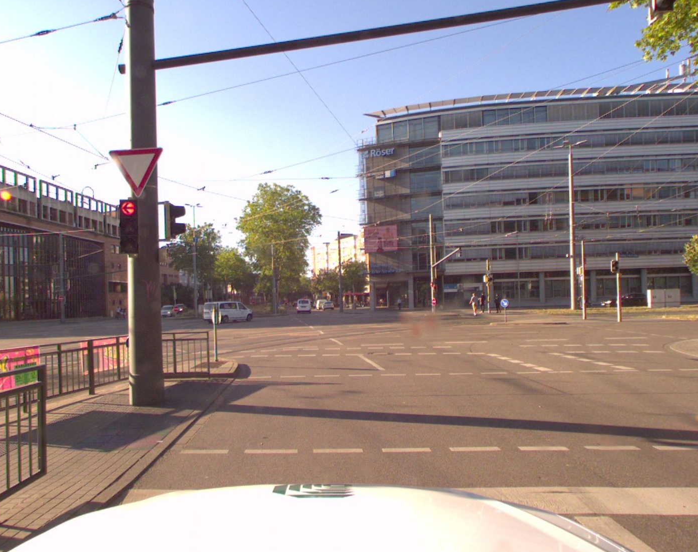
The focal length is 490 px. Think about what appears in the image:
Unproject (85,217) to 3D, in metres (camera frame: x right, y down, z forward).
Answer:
(-43.55, -9.48, 76.80)

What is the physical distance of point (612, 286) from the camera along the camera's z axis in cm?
6182

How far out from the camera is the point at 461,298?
6326 centimetres

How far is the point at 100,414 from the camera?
6.56 meters

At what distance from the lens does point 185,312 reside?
65735 mm

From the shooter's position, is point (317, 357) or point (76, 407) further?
point (317, 357)

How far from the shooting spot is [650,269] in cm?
6141

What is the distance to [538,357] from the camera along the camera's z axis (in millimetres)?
13033

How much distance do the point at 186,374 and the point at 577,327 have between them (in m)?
19.3

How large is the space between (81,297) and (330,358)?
68.8m

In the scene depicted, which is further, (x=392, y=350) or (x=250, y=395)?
(x=392, y=350)

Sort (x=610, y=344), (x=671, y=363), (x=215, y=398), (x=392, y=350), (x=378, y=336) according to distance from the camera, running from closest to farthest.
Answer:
1. (x=215, y=398)
2. (x=671, y=363)
3. (x=392, y=350)
4. (x=610, y=344)
5. (x=378, y=336)

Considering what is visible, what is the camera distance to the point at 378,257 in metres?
65.2

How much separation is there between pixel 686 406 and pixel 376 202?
59.4 m

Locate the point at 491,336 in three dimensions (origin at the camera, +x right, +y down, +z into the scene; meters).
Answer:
(5.47, 2.34, 19.43)

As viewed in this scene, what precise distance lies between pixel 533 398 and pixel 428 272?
5619cm

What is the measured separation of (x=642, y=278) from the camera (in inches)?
2453

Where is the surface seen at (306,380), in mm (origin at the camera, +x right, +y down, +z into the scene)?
(-873, 2047, 9541)

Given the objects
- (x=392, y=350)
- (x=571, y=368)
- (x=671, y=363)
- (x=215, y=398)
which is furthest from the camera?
(x=392, y=350)

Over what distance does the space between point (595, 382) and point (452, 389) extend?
9.18ft

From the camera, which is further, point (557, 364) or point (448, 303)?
point (448, 303)

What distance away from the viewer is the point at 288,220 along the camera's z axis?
6569 cm

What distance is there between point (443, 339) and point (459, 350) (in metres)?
3.58
